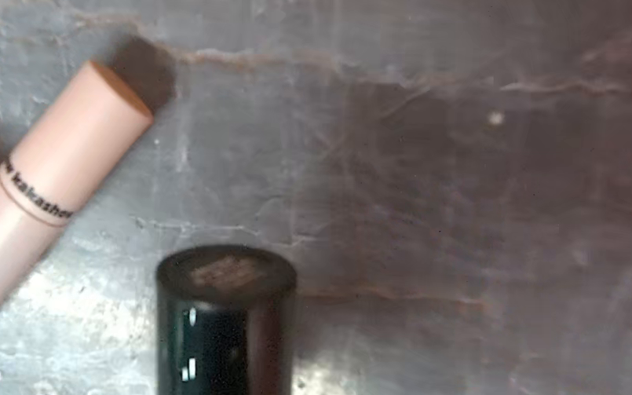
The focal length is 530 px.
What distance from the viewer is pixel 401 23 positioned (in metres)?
0.126

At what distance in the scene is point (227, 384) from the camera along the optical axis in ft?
0.225

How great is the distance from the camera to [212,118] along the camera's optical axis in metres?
0.124

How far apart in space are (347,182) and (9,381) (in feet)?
0.331

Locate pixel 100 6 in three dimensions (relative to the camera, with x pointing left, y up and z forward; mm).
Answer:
(50, 41, 116)

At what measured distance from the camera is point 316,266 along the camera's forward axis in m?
0.133

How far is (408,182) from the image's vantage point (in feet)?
0.433

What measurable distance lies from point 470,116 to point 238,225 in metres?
0.059

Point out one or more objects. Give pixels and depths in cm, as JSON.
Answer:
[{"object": "glossy black lipstick", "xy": [223, 368], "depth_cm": 6.8}]

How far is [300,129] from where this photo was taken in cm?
12.7

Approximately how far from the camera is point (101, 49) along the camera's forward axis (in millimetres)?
118

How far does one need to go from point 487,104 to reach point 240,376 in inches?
3.51

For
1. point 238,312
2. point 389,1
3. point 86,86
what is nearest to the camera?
point 238,312

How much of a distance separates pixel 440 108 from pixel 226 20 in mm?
53

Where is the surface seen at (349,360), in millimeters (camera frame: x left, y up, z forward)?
(-7, -39, 138)

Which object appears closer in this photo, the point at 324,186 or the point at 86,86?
the point at 86,86

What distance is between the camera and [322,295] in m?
0.134

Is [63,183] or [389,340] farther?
[389,340]
